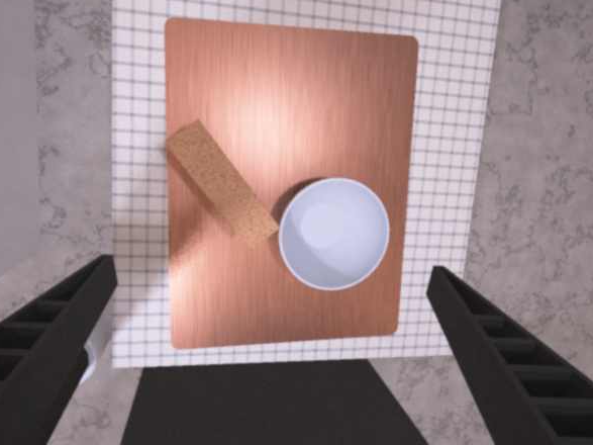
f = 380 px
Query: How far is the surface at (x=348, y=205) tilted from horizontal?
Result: Approximately 39°.
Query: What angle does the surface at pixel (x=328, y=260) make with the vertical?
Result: Approximately 49°.
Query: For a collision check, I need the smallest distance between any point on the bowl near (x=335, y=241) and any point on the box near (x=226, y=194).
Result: Approximately 1.2 cm.
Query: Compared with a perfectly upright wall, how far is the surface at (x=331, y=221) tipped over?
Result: Approximately 90°.
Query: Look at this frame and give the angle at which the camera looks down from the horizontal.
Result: Approximately 73°.
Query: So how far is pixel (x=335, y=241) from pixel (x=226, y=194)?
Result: Approximately 23.0 cm.
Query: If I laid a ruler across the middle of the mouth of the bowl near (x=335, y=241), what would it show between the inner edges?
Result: Approximately 15.4 cm.
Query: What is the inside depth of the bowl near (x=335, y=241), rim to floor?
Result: Approximately 6.3 cm.
